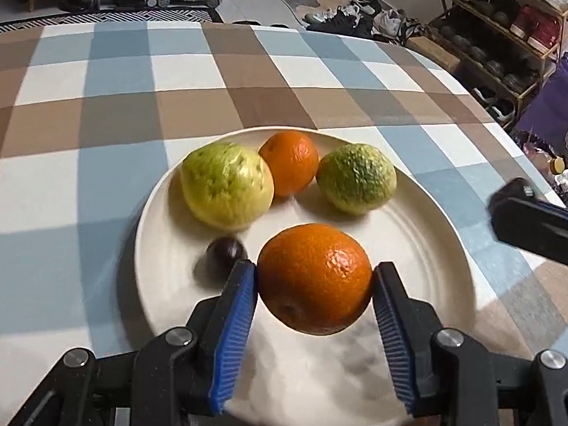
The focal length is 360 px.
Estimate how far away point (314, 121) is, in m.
0.313
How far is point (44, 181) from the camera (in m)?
0.182
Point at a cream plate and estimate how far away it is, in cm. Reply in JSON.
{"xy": [299, 384], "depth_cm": 15.3}
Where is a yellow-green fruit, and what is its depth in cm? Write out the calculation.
Pixel: (357, 177)
Endpoints: (324, 194), (391, 161)
Span in the image = √((391 - 324)² + (194 - 161)²) = 75 px
True span ≈ 4.7 cm
Distance from the camera = focal length × true span / span in the image = 360 × 4.7 / 75 = 22.6 cm
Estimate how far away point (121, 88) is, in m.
0.265
